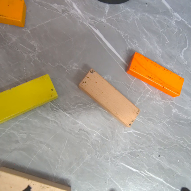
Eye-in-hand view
length estimate for the darker tan bar at (109, 98) (centimeters):
8.8
closer to viewer the bright orange bar at (155, 74) vs the loose yellow bar at (14, 101):
loose yellow bar
the darker tan bar at (109, 98) grasp width (centimeters):
3.0
length estimate for the bright orange bar at (155, 74) (centimeters):
9.0
the loose yellow bar at (14, 101) / the darker tan bar at (109, 98) distance (centimeters):
11.6
